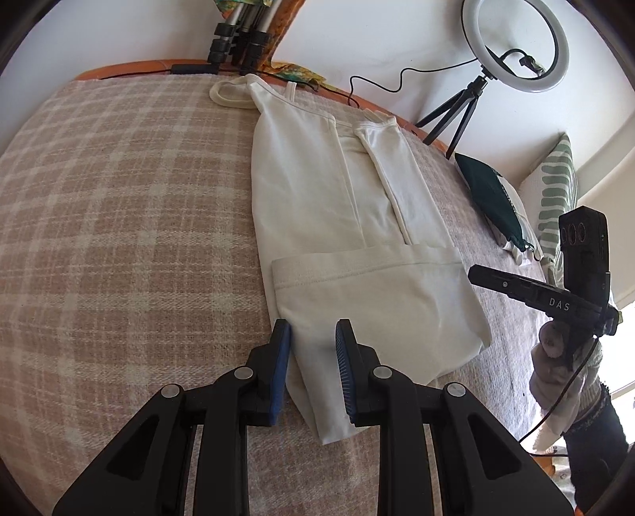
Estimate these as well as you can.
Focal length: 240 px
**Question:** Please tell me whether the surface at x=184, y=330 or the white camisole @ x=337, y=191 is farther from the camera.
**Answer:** Probably the white camisole @ x=337, y=191.

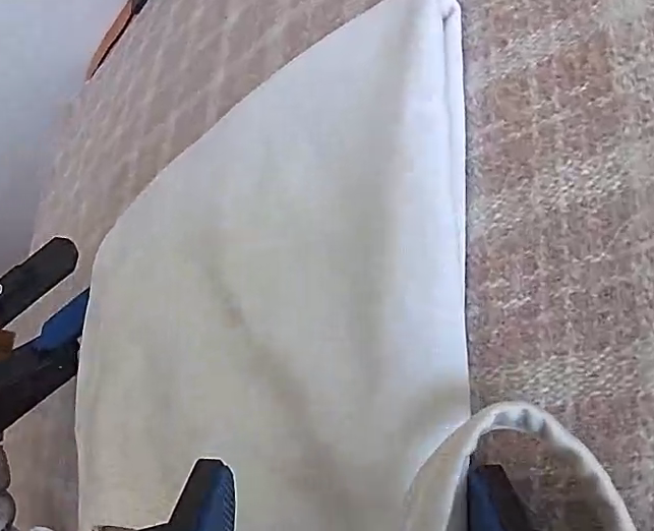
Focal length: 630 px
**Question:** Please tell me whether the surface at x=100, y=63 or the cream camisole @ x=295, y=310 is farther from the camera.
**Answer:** Probably the surface at x=100, y=63.

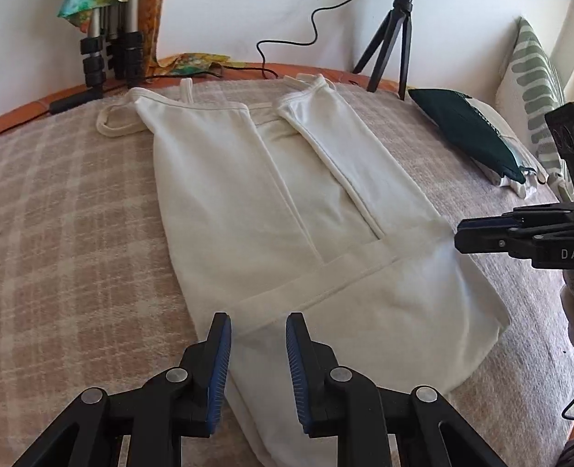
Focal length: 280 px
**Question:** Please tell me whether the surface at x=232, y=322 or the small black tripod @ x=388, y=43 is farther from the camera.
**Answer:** Probably the small black tripod @ x=388, y=43.

